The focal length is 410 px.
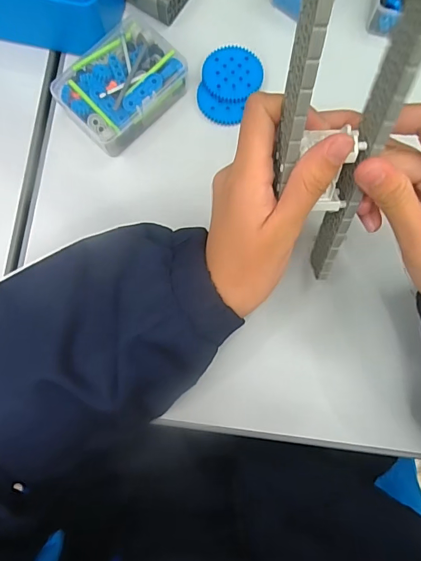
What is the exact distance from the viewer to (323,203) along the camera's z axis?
240 mm

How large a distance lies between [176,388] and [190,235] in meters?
0.10

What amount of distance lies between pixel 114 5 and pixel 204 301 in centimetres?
26.8

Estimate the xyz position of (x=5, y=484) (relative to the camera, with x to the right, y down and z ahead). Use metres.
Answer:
(-0.131, 0.130, 0.261)

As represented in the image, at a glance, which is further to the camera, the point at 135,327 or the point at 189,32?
the point at 189,32

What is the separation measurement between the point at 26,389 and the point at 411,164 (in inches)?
10.13

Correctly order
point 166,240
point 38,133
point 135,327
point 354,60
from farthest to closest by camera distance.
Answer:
point 354,60 > point 38,133 > point 166,240 > point 135,327

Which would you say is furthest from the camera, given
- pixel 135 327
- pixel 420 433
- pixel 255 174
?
pixel 420 433

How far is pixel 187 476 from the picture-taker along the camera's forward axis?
383mm

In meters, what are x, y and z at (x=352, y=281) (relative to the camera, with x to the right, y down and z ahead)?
(0.114, 0.001, 0.330)

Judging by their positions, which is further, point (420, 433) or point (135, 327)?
point (420, 433)

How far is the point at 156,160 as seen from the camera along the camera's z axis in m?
0.35

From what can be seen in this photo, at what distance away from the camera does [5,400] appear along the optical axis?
0.806 ft

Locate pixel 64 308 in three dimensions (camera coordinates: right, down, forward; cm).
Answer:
(-9.3, 1.8, 26.2)

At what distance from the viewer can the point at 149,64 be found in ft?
1.06

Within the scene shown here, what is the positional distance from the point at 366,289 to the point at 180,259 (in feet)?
0.53

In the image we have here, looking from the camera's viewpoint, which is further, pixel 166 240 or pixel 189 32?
pixel 189 32

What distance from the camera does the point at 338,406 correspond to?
12.56 inches

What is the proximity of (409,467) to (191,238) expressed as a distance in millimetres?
372

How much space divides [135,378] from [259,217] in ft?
0.41

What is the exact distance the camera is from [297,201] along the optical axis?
0.701 feet

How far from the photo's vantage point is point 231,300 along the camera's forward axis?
24.0 cm

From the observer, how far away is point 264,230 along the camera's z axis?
21.9 centimetres
